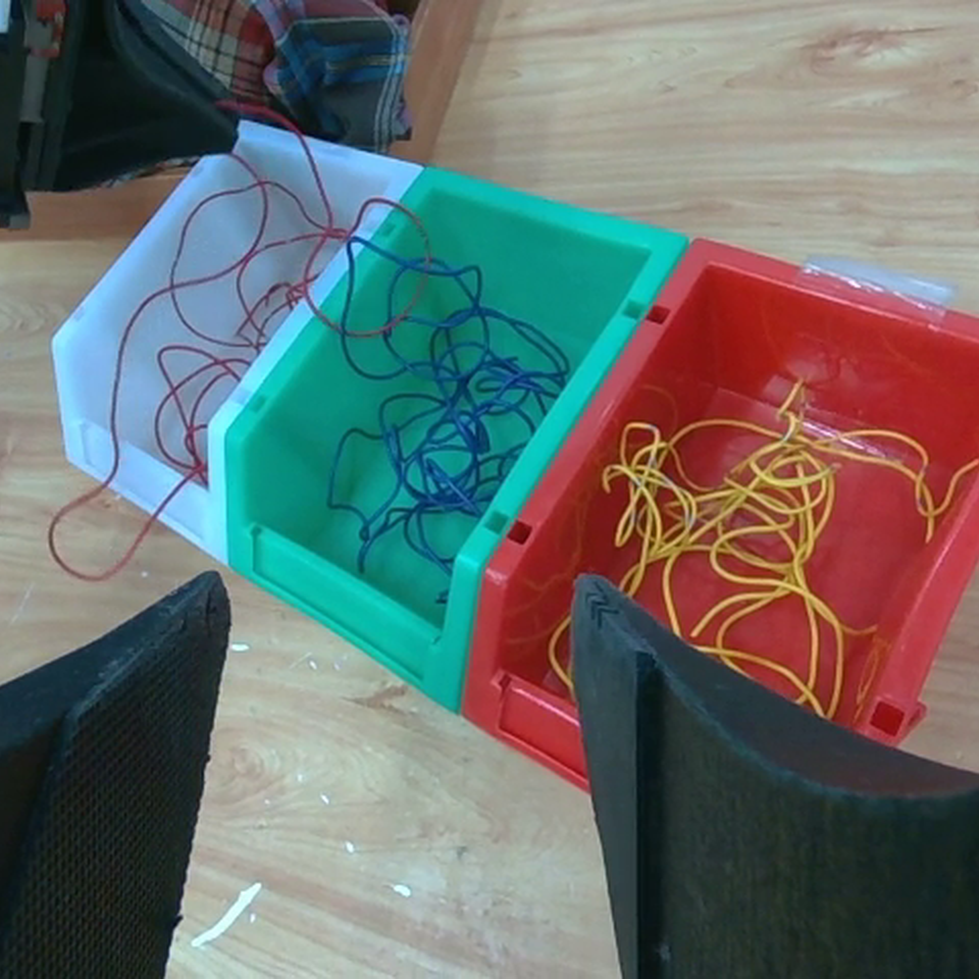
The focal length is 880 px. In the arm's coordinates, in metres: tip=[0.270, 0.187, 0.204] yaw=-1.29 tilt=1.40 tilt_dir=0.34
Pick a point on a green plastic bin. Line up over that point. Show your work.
Green plastic bin: pixel (574, 264)
Going straight down, the gripper lands at: (598, 800)
Gap right in the image ≈ 0.019 m, after correcting for the viewing angle (in raw pixels, the point is left of the landing spot)
Gap up in the image ≈ 0.186 m
Image right, in the arm's axes = (cos(yaw), sin(yaw)) = (cos(-1.29), sin(-1.29)) = (0.277, -0.961)
Image up, in the arm's axes = (-sin(yaw), cos(yaw)) = (0.961, 0.277)
Move = gap right × image right + gap up × image up = 0.019 × (0.277, -0.961) + 0.186 × (0.961, 0.277) = (0.184, 0.033) m
Target = tip + move = (0.270, 0.187) + (0.184, 0.033) = (0.454, 0.220) m
Distance to move = √(0.184² + 0.033²) = 0.187 m
Already lined up (within 0.02 m)? 0.187 ≥ 0.02, so no
